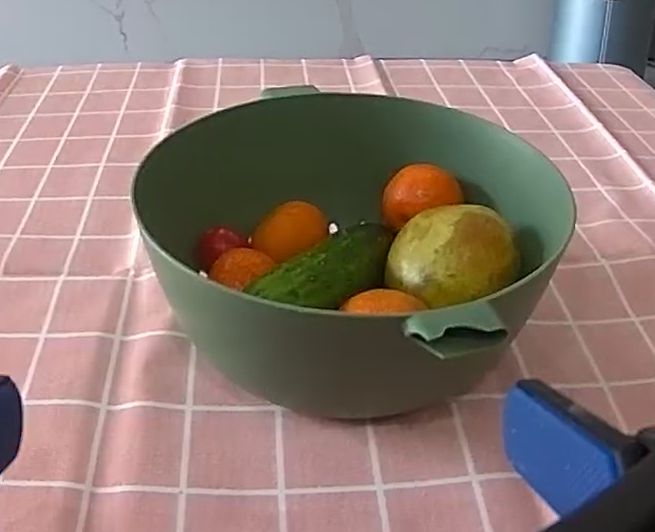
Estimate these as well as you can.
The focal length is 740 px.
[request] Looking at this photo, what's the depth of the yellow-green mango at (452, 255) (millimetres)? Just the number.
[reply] 324
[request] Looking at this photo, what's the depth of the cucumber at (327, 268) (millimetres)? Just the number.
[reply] 318
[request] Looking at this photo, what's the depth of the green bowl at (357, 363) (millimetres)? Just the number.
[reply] 267
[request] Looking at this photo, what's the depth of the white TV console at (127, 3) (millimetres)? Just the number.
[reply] 1712
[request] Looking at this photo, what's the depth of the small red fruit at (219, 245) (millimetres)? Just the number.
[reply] 367
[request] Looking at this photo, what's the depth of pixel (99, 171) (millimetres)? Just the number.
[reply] 494
